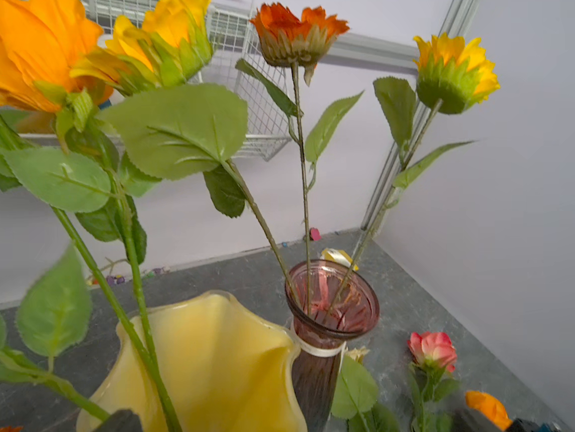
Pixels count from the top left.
Input: Does the orange flower seen at <26, 41> fail to be nearer the lens than the yellow vase?
Output: No
Input: If the goal is to get the leaf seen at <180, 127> nearer the photo's vertical midline, should I tap its right or left side?
Output: Left
Input: Would moving the orange flower seen at <26, 41> a bit to the right, as the camera sees it, bring it sideways closer to the yellow vase?
Output: Yes
Input: The yellow vase is not as close as the orange flower seen at <26, 41> to which side edge of the photo, right or left?
Output: Left
Input: Which side should I shove the leaf from, left or right, so it slides out of the frame across the more distant side edge?
Output: Left
Input: A list sorted from nearest to farthest from the camera puts the yellow vase before the orange flower seen at <26, 41>. Is that order correct or wrong?
Output: Wrong
